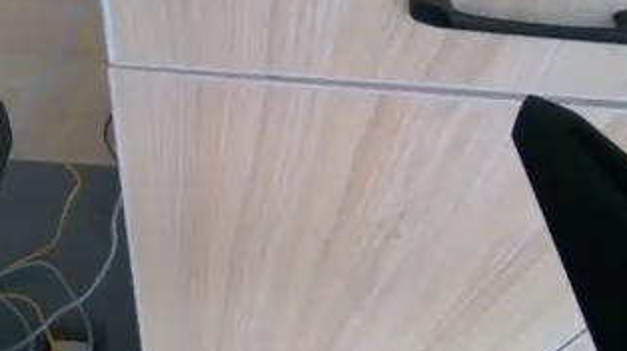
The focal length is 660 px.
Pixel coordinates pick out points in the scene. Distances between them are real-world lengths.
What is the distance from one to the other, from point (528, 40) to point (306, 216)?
0.668ft

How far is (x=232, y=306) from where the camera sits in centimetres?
66.4

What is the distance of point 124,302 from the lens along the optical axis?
1.236 meters

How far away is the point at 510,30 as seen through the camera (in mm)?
365

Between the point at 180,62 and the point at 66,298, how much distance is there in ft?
3.198

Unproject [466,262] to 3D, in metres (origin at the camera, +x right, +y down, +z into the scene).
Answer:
(0.126, 0.073, 0.589)

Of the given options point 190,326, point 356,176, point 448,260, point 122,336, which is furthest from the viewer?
point 122,336

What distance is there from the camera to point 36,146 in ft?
4.316

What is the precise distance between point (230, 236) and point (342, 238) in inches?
3.54

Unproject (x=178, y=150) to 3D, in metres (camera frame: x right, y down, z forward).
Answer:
(-0.092, -0.017, 0.440)

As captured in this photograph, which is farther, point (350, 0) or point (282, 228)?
point (282, 228)

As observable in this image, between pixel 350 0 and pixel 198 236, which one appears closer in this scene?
pixel 350 0

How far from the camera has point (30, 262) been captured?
124.3cm

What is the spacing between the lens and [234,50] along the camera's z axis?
0.382m

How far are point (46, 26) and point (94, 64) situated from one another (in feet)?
0.363

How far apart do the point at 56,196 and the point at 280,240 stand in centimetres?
92.7

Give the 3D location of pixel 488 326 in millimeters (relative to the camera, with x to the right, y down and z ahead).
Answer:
(177, 156, 727)

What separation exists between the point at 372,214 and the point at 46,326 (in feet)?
2.942

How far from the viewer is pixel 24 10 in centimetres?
101.1

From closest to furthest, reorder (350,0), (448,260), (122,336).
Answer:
(350,0)
(448,260)
(122,336)

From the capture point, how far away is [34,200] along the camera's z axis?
130.8 centimetres

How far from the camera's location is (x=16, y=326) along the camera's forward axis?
1181 millimetres

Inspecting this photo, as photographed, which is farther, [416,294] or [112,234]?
[112,234]
